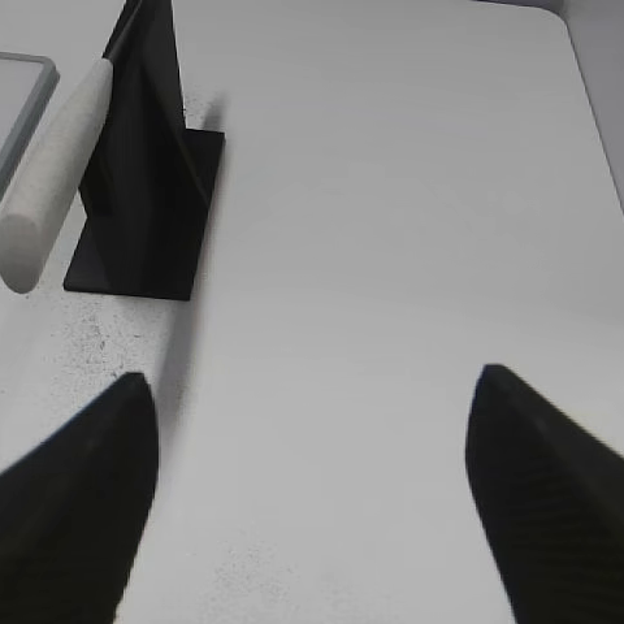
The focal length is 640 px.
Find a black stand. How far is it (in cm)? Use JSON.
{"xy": [146, 189], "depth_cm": 37.9}
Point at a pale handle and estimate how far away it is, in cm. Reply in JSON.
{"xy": [39, 200], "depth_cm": 24.5}
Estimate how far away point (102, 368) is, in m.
0.37
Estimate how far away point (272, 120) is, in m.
0.50
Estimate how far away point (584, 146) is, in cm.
51.4
